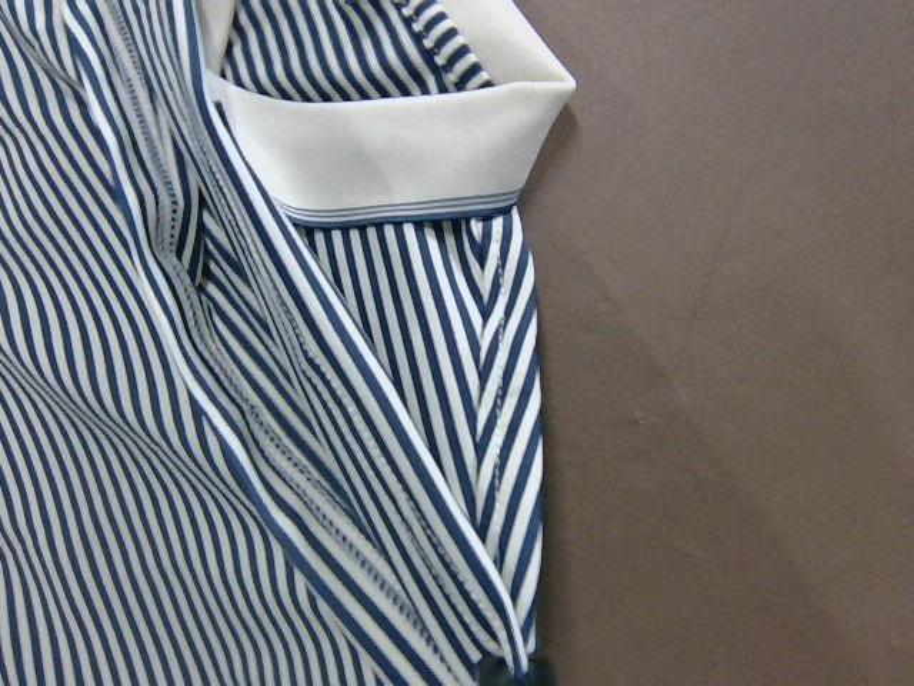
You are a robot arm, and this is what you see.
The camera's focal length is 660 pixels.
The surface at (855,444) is 0.0 centimetres above the table.
